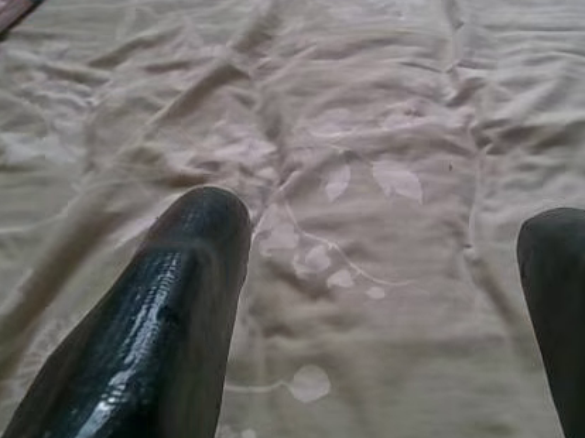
Prompt: Is the surface at <394, 14> more in the foreground than the surface at <41, 252>?
Response: nope

Prompt: Estimate the distance between the camera and the surface at <339, 236>. I need it in inches. No need to be exact. Don't use digits.
Response: fourteen inches

Prompt: Guess how far the surface at <273, 133> is from the lens. I need it in inches. No need to be exact. Don't use digits.
Response: sixteen inches

Prompt: What is the depth value of the surface at <10, 235> in inches? No need to be exact. Don't use digits.
Response: sixteen inches

Prompt: How far back from the lens is the surface at <328, 321> in inches? No need to be exact. Don't use digits.
Response: thirteen inches

